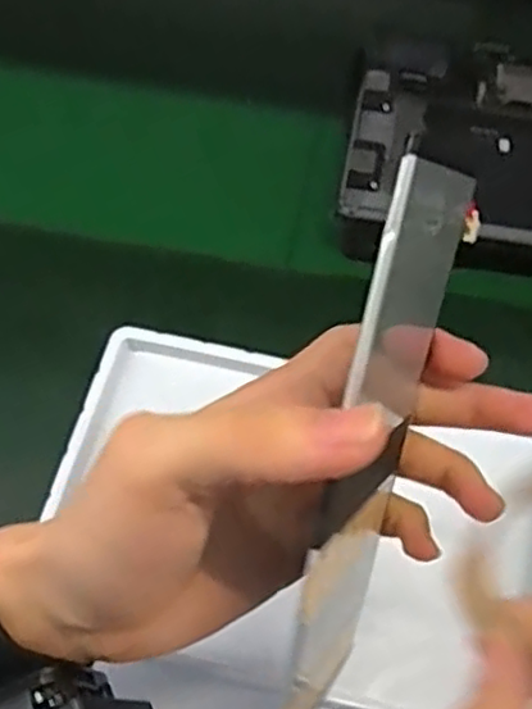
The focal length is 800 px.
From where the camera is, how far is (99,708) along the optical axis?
22.3cm

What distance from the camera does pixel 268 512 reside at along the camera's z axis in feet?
0.828

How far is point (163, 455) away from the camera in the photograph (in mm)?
192

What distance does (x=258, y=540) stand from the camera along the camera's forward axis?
0.254 m

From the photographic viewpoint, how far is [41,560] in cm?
21.9

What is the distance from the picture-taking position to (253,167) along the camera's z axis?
2.121 ft

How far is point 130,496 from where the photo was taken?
0.196 meters

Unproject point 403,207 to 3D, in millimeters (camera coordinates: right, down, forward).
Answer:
(29, -29, 179)

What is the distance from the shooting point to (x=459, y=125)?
514mm

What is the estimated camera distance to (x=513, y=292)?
457 millimetres
